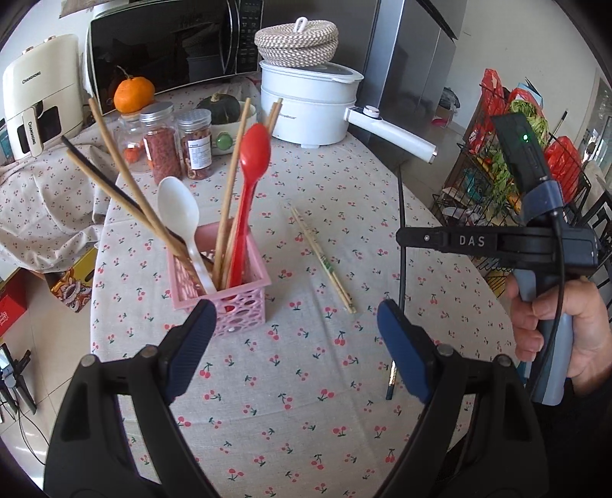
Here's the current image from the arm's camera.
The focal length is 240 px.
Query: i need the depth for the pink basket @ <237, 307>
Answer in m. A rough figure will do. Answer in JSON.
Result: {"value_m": 0.19}
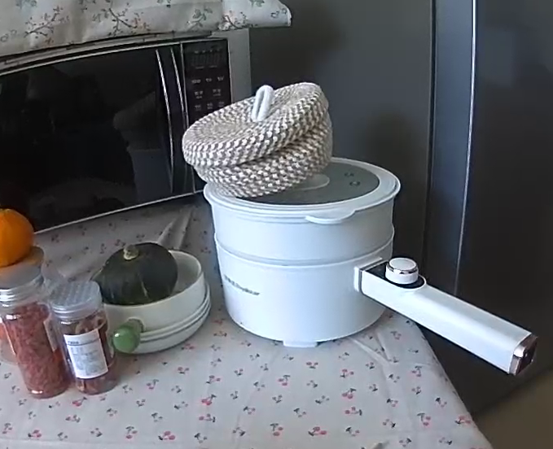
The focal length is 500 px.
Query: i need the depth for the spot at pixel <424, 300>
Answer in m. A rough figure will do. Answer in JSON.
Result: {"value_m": 0.49}
